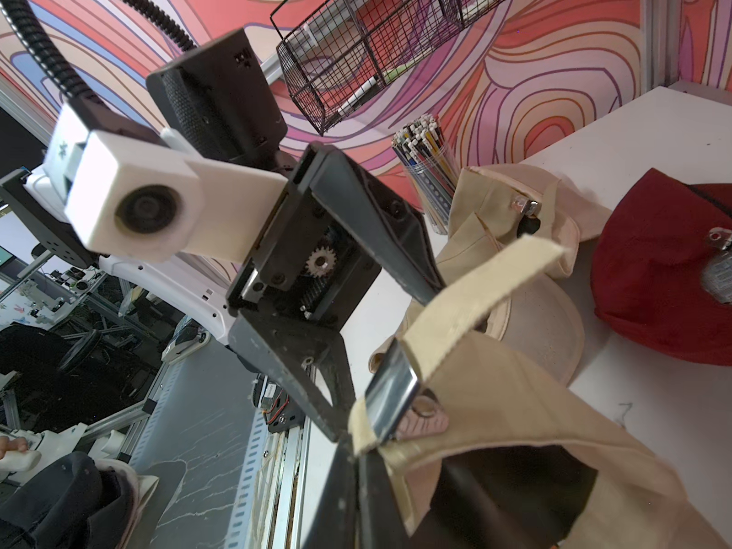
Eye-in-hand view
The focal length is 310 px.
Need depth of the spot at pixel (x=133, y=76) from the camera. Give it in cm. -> 54.5 centimeters
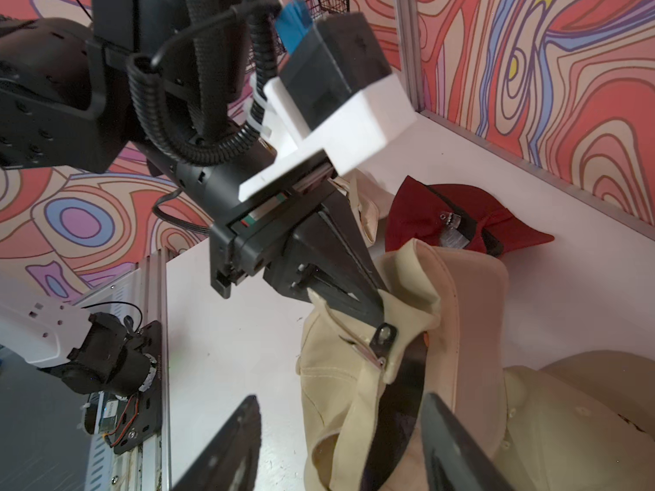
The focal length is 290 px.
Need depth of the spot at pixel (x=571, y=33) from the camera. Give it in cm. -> 38.3 centimeters
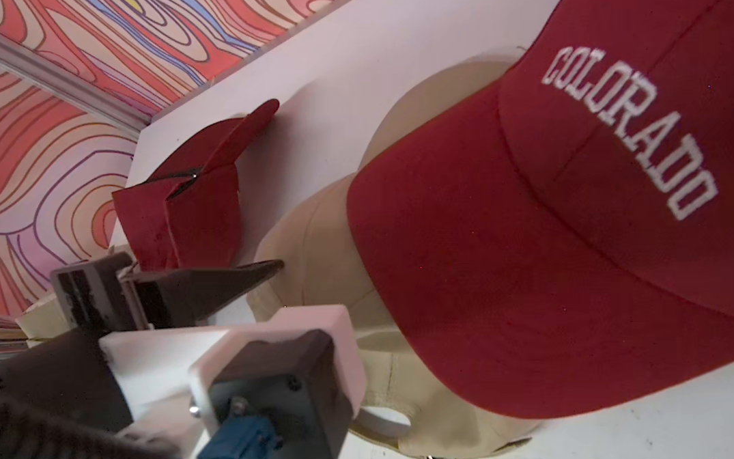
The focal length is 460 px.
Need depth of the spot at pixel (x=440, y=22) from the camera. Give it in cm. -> 39.3 centimeters
